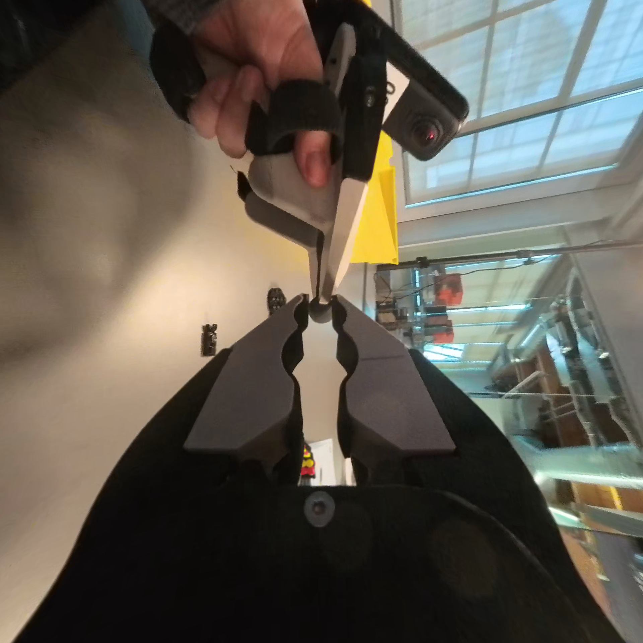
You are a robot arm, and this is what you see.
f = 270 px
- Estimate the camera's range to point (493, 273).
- The depth is 449.1 cm.
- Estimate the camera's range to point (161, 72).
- The depth is 14.2 cm.
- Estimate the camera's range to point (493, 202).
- The depth is 322.2 cm.
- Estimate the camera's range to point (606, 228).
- The depth is 272.6 cm.
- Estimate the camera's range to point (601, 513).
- The depth is 271.2 cm.
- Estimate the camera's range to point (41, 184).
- The depth is 10.7 cm.
